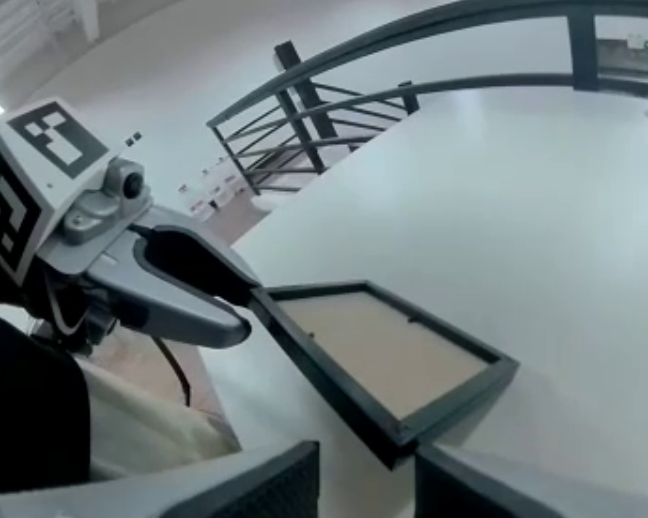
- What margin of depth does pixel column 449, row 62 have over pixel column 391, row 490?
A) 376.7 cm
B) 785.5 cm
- A) 376.7 cm
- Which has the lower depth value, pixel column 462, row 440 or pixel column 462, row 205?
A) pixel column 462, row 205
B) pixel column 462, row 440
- B) pixel column 462, row 440
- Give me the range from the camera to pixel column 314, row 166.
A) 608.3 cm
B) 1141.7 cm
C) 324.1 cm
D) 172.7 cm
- D) 172.7 cm
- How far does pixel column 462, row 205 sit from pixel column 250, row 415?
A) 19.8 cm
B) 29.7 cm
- B) 29.7 cm
